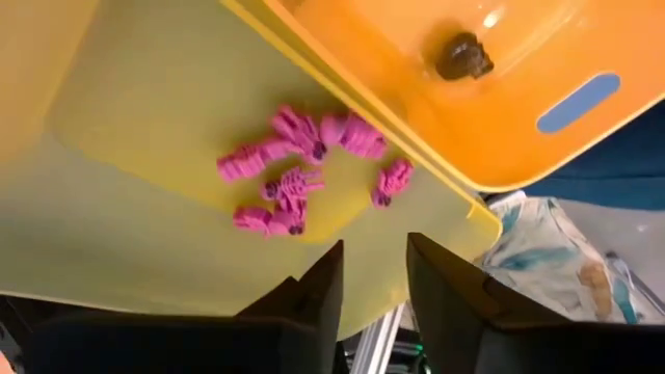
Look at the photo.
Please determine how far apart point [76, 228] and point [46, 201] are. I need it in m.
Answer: 0.015 m
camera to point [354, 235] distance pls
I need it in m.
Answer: 0.227 m
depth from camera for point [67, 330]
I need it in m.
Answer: 0.036 m
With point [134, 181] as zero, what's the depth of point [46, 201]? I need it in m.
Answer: -0.033 m
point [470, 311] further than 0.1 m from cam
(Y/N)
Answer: N
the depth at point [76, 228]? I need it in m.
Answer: 0.141 m
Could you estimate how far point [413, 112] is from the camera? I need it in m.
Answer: 0.154 m
